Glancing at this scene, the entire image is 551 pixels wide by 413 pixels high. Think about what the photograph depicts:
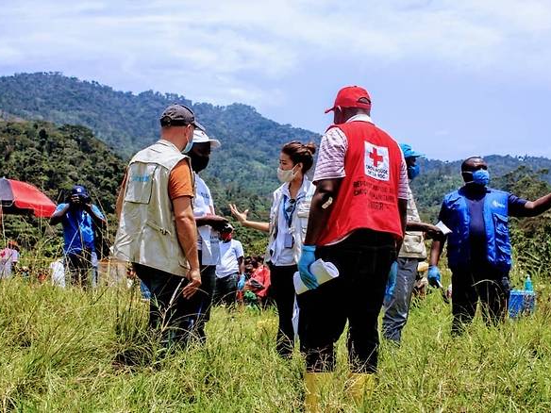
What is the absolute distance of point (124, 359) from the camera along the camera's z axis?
3284 millimetres

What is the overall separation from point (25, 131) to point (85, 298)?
1709 inches

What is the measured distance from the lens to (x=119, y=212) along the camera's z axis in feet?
11.8

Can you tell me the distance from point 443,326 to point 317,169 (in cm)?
229

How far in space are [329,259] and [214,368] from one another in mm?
814

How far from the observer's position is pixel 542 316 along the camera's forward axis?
4.60 metres

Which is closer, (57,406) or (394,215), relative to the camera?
(57,406)

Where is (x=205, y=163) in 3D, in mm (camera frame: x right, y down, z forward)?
(-452, -276, 4074)

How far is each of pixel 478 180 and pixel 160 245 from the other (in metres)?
2.51

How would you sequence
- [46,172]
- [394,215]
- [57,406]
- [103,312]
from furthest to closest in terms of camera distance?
[46,172] > [103,312] > [394,215] > [57,406]

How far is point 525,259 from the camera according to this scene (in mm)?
8475

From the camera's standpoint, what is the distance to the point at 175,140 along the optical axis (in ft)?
11.4

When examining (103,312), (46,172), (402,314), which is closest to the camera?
(103,312)

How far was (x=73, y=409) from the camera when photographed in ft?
8.17

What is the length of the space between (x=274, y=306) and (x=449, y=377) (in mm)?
4151

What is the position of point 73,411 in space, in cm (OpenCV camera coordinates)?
(-80, 81, 249)

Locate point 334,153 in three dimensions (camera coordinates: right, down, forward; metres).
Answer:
(0.27, -0.24, 2.88)

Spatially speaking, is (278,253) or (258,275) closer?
(278,253)

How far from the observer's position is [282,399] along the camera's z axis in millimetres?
2668

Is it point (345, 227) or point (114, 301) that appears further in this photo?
point (114, 301)

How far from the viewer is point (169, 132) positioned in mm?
3454

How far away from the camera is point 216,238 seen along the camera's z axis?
13.3 feet

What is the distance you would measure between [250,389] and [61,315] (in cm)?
115
